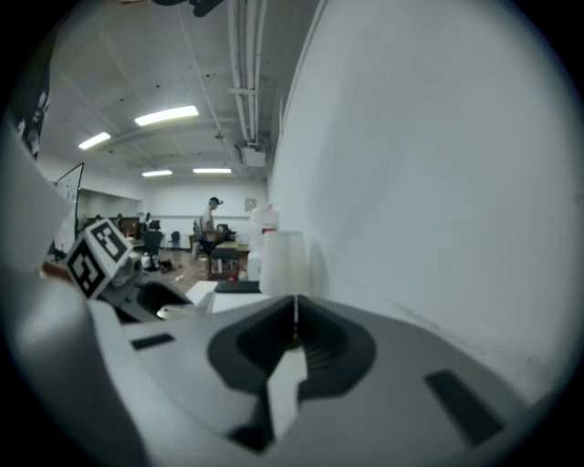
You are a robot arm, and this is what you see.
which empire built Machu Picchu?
The Inca Empire built Machu Picchu.

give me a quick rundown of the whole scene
A wide fisheye view of an indoor workspace with a large white wall on the right and grey gripper hardware in the foreground. A block with black-and-white square markers is on the left. Further back there's a person in a cap near some tables and clutter, under lit ceiling lights and exposed pipes.

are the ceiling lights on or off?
The ceiling lights are on.

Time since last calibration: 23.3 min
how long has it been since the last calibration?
23.3 min

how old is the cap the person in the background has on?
Can't tell from a photo.

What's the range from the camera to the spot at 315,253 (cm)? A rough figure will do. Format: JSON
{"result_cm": 40}

